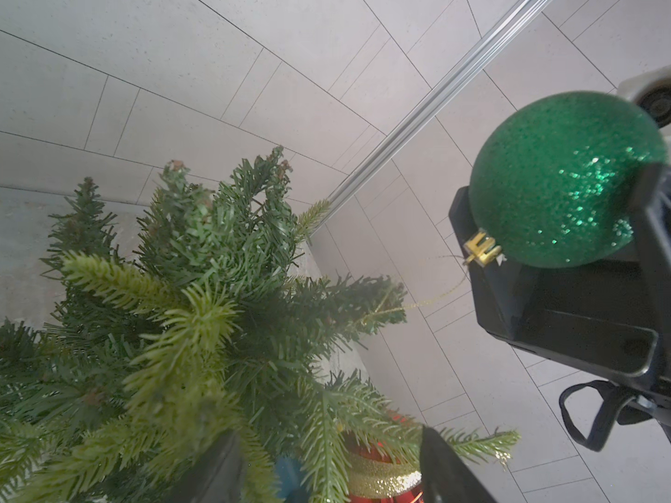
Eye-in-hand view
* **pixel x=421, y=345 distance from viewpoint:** 0.731 m
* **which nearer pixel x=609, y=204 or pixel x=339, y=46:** pixel x=609, y=204
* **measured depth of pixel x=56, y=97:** 0.384 m
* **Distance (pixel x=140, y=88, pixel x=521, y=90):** 0.657 m
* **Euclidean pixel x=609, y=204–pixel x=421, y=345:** 0.687 m
